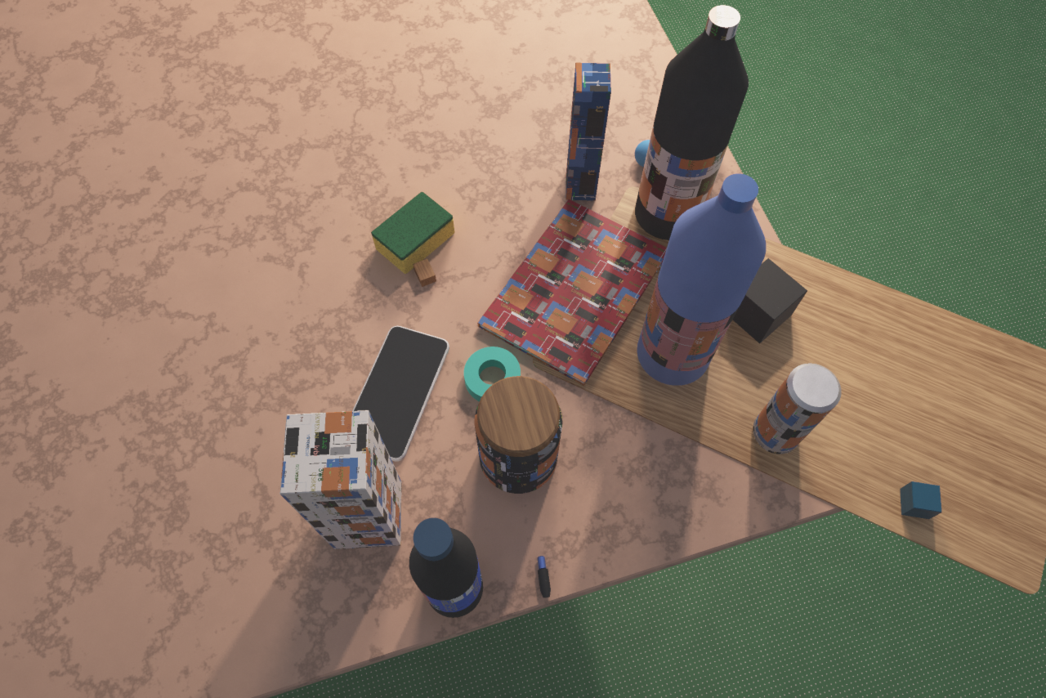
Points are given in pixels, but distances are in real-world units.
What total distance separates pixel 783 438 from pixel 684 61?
40.6 centimetres

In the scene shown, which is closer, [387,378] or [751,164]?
[387,378]

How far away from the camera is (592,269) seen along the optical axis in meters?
0.96

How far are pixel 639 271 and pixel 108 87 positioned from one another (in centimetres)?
81.2

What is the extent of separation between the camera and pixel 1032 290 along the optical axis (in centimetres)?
202.0

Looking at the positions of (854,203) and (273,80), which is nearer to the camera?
(273,80)

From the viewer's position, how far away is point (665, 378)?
0.89 m

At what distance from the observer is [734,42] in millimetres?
759

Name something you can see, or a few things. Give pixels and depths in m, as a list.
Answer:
- can [797, 408]: 0.759 m
- bottle [692, 124]: 0.811 m

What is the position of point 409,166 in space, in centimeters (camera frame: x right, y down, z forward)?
(-15.6, -25.0, 105.1)

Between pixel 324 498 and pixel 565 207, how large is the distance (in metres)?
0.52

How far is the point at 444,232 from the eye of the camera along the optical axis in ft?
3.21

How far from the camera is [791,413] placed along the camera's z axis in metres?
0.77

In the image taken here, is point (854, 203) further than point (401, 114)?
Yes

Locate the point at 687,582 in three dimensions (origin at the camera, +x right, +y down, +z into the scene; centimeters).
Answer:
(36.0, 51.1, 168.2)

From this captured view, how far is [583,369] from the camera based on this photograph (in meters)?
0.90

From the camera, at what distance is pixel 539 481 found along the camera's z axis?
0.82 metres

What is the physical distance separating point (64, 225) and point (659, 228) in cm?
77.3
